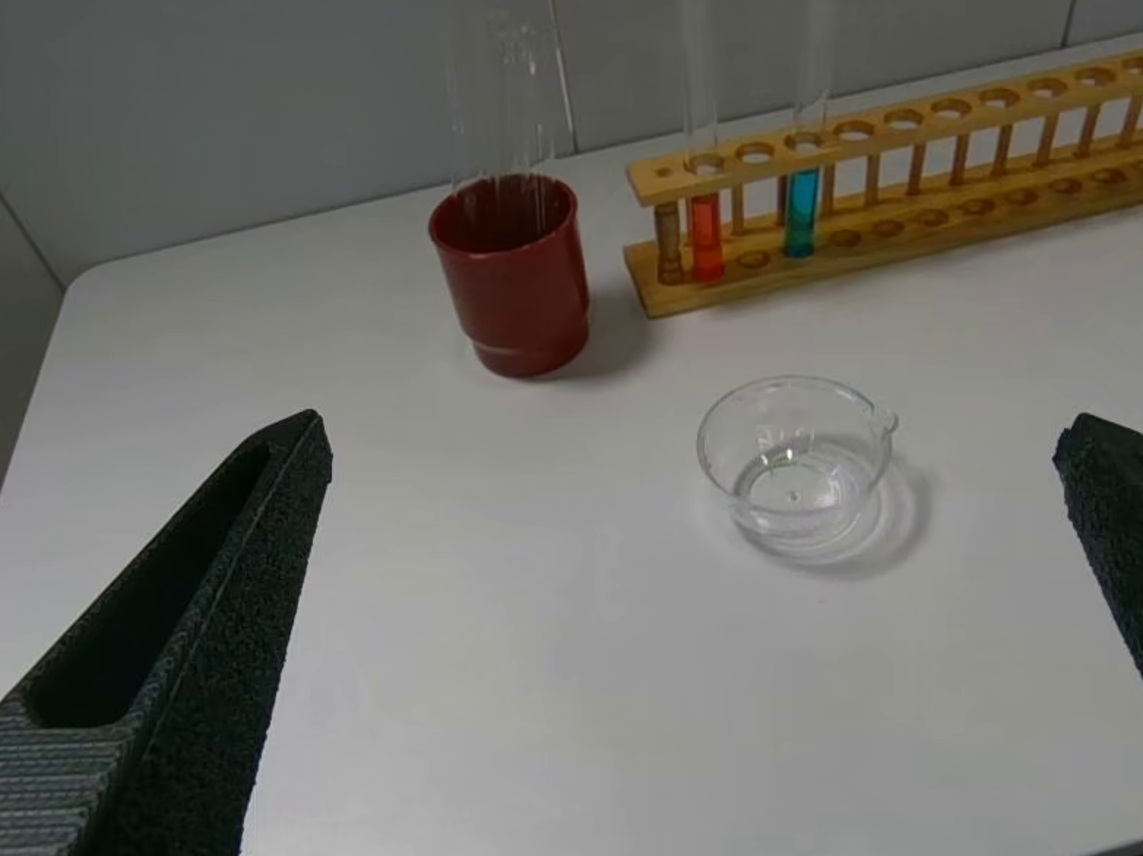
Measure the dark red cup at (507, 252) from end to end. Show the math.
Actual size ≈ 11.1 cm
Opposite edges: (496, 178), (527, 376)
Size in pixels = sqrt((527 - 496)^2 + (376 - 178)^2) = 200 px
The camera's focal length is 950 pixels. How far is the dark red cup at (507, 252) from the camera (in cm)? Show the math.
Distance from the camera = focal length * actual size / size in pixels = 950 * 11.1 / 200 = 52.7 cm
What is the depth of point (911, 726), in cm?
36.6
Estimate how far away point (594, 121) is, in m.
0.70
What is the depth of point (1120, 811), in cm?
33.3
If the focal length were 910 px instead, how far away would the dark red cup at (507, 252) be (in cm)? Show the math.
Distance from the camera = focal length * actual size / size in pixels = 910 * 11.1 / 200 = 50.5 cm
